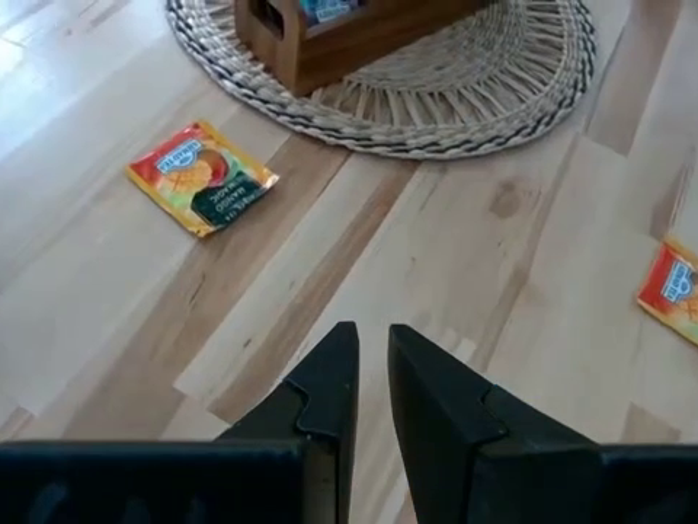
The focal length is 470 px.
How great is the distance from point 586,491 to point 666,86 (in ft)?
1.605

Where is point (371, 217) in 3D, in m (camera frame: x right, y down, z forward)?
(0.014, -0.029, 0.308)

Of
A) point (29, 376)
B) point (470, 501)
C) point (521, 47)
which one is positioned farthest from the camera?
point (521, 47)

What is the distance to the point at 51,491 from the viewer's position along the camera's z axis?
35 millimetres

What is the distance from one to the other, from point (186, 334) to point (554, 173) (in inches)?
10.92

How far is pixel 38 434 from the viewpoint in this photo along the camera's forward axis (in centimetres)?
22.1

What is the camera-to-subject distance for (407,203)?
1.042 feet

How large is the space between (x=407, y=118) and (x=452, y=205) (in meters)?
0.078

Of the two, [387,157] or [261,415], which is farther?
[387,157]

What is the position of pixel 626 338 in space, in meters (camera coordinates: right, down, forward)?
(0.171, 0.047, 0.293)

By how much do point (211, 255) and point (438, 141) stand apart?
0.580 ft

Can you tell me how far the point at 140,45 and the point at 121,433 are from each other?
0.914 ft

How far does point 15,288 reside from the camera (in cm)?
25.1

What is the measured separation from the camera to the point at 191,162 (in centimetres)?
30.1

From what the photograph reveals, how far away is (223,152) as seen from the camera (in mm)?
309

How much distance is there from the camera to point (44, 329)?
24.4cm

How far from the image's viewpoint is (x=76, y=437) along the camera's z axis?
0.754 ft

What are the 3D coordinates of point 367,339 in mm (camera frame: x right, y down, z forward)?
(10, 44, 269)

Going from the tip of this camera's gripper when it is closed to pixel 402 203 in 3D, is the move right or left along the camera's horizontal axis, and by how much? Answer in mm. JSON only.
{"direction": "right", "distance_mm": 28}

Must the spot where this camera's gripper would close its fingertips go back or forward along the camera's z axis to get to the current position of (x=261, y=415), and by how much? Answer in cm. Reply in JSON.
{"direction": "back", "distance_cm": 4.6}

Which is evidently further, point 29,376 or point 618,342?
point 618,342

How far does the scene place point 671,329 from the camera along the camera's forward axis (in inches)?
11.85

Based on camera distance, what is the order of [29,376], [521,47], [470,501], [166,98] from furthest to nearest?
1. [521,47]
2. [166,98]
3. [29,376]
4. [470,501]

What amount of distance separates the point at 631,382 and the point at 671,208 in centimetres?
14.8

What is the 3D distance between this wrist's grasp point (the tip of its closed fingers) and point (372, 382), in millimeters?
155

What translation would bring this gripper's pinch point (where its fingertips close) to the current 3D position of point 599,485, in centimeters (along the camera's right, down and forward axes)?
(1.2, -0.2, -7.2)

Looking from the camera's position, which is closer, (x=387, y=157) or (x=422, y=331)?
(x=422, y=331)
